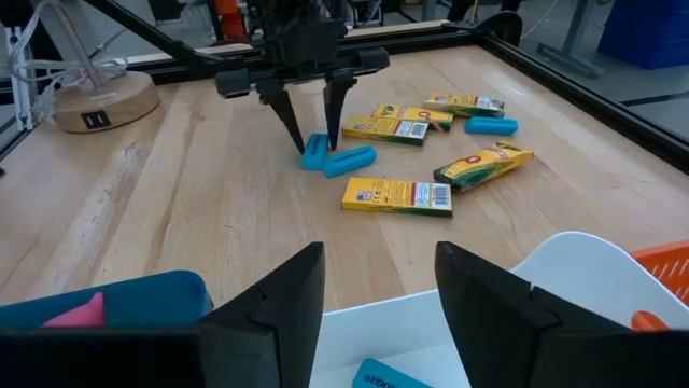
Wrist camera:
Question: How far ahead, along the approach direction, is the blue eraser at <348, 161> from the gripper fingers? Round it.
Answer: 25cm

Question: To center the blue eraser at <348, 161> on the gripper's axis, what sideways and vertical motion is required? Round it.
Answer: 1cm to the left, 4cm down

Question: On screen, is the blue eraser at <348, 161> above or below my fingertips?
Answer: above

